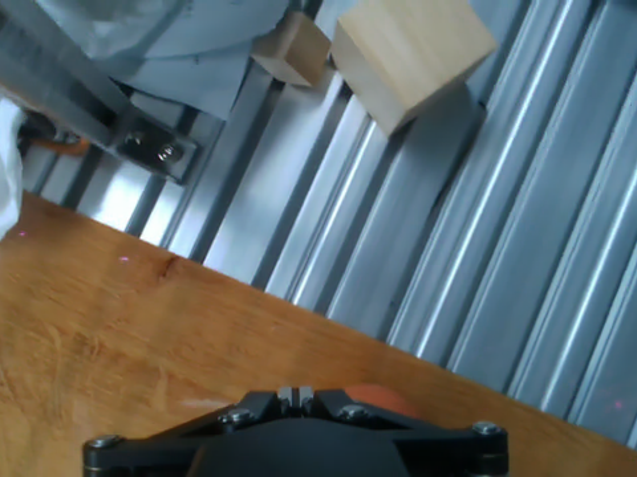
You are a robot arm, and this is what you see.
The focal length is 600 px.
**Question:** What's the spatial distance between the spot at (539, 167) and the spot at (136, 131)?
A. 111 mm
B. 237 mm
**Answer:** B. 237 mm

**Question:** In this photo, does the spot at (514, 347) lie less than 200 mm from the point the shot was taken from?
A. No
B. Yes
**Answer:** A. No

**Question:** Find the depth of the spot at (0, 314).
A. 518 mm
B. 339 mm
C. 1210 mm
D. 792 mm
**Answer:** B. 339 mm

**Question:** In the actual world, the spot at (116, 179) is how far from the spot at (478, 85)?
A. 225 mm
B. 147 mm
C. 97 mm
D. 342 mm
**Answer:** A. 225 mm

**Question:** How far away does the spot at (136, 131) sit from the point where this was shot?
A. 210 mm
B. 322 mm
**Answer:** B. 322 mm

